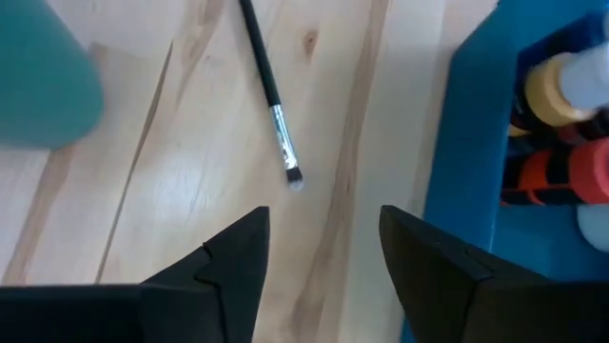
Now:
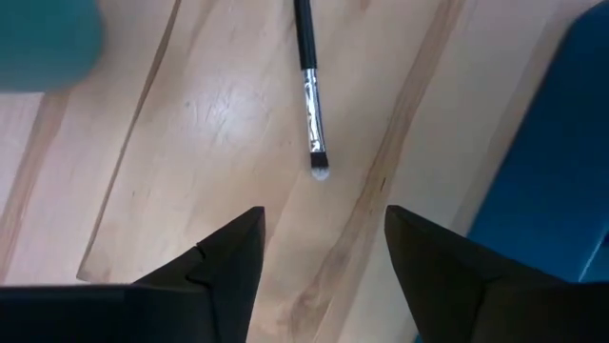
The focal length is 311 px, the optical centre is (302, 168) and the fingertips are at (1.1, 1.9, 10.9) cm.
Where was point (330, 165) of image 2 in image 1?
[303, 176]
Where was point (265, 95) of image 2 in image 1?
[243, 130]
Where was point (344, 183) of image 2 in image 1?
[317, 192]
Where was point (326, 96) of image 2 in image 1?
[291, 126]
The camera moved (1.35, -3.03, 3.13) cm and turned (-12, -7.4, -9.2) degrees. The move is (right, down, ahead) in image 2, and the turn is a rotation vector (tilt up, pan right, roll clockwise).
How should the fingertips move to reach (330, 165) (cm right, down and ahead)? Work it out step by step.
Same point in image 1: (303, 176)
Lens distortion: small
Corrected for the turn = (303, 176) rotated by (12, 7.4, 9.2) degrees = (348, 114)
Parallax in y = 114 - 165 = -51 px
Pixels from centre = 114 - 168 = -54 px
Depth = (focal length * move down - pixels from centre * move ahead) / parallax = (311 * (-3.03) - (-54) * 3.13) / (-51) = (-942.33 - (-169.02)) / (-51) = -773.31 / (-51) = 15.2 cm
Right of the camera = (x - centre x) * depth / focal length = (330 - 302) * 15.2 / 311 = 1.4 cm
Down from the camera = (y - centre y) * depth / focal length = (165 - 168) * 15.2 / 311 = -0.1 cm
Offset = (right, down, depth) - fingertips = (1.4, -0.1, 15.2) - (1.1, 1.9, 10.9) = (0.3, -2.0, 4.3) cm
Between the fingers? no
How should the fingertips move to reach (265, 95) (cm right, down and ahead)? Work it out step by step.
Same point in image 1: (243, 130)
Lens distortion: small
Corrected for the turn = (243, 130) rotated by (12, 7.4, 9.2) degrees = (294, 56)
Parallax in y = 56 - 95 = -39 px
Pixels from centre = 56 - 168 = -112 px
Depth = (focal length * move down - pixels from centre * move ahead) / parallax = (311 * (-3.03) - (-112) * 3.13) / (-39) = (-942.33 - (-350.56)) / (-39) = -591.77 / (-39) = 15.2 cm
Right of the camera = (x - centre x) * depth / focal length = (265 - 302) * 15.2 / 311 = -1.8 cm
Down from the camera = (y - centre y) * depth / focal length = (95 - 168) * 15.2 / 311 = -3.6 cm
Offset = (right, down, depth) - fingertips = (-1.8, -3.6, 15.2) - (1.1, 1.9, 10.9) = (-2.9, -5.5, 4.3) cm
Between the fingers? no
